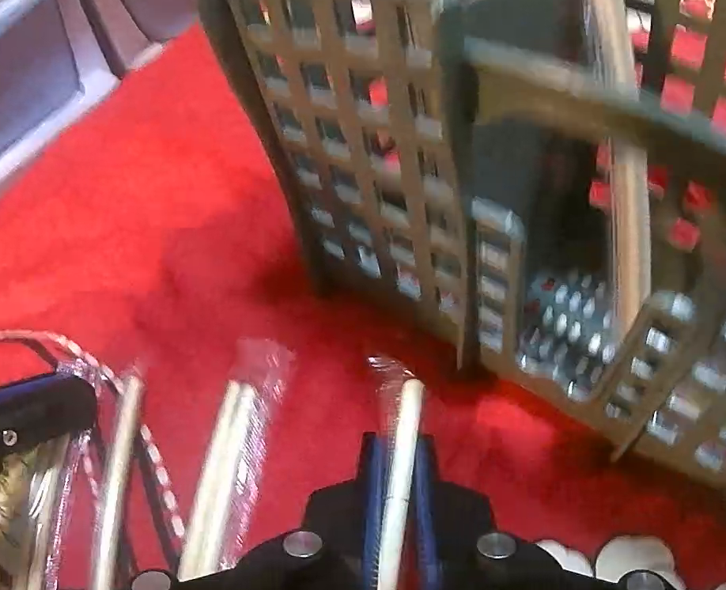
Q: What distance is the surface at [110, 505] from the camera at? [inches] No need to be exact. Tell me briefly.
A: In camera coordinates, the surface at [110, 505] has a depth of 5 in.
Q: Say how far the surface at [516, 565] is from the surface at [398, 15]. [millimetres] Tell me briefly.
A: The surface at [516, 565] and the surface at [398, 15] are 88 mm apart.
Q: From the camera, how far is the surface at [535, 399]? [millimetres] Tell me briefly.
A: The surface at [535, 399] lies at roughly 122 mm from the camera.
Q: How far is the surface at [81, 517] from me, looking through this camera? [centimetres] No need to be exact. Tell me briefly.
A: Along the camera's viewing axis, the surface at [81, 517] is 12 cm out.
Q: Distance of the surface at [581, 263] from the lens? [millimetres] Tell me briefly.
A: The estimated depth of the surface at [581, 263] from the camera is 141 mm.
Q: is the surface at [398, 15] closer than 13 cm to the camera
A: Yep.
